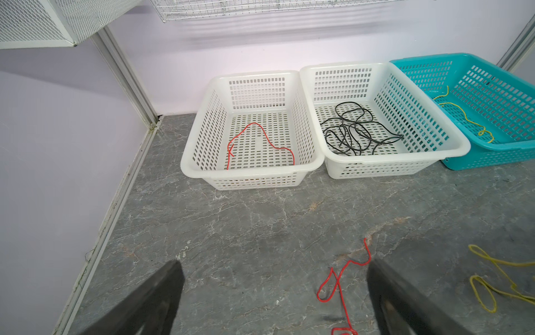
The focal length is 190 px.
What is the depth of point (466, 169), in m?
0.419
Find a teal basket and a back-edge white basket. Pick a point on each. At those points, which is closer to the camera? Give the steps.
Teal basket: pixel (489, 107), depth ≈ 50.3 cm
Back-edge white basket: pixel (370, 84), depth ≈ 56.5 cm
Comparison: 50.3 < 56.5
Closer: teal basket
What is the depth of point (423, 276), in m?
0.306
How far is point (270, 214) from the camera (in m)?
0.388
